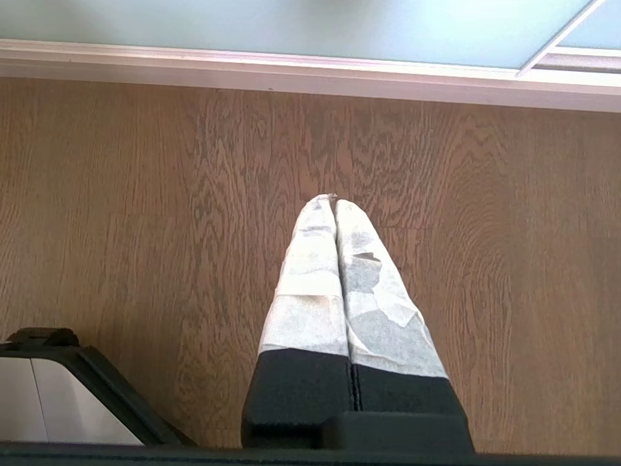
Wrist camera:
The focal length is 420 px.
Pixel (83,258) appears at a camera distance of 64.9cm.
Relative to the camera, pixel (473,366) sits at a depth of 67.2cm.
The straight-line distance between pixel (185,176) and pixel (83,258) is 20.9cm.
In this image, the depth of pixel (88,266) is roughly 64.8cm.
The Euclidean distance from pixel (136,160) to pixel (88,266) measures 18.7cm.
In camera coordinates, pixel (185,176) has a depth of 67.9cm.
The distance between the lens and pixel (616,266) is 71.5cm.
